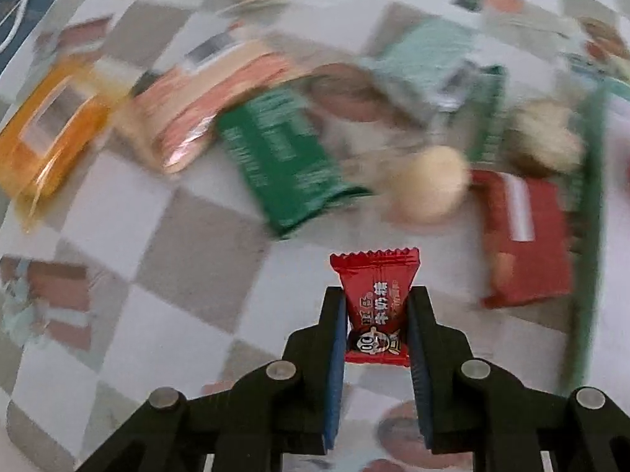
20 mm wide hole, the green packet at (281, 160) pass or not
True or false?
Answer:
False.
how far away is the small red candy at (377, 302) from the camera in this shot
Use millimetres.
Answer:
Maybe 118 mm.
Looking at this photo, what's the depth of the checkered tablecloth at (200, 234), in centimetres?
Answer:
19.2 cm or so.
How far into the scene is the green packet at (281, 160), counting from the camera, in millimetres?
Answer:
It's about 183 mm away.
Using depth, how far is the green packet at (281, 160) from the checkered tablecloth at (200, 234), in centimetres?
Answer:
It's about 6.2 cm.
